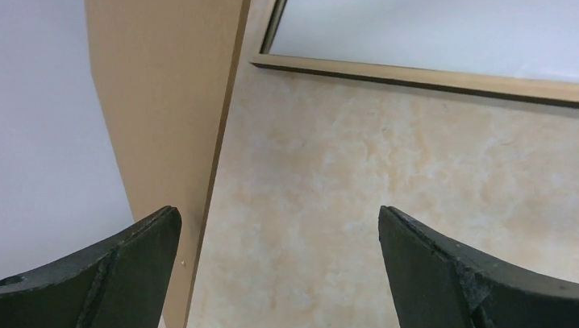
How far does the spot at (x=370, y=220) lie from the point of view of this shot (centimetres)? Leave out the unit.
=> 39.8
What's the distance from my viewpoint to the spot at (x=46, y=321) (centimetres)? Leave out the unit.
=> 6.3
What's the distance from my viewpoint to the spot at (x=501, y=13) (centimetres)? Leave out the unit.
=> 35.8
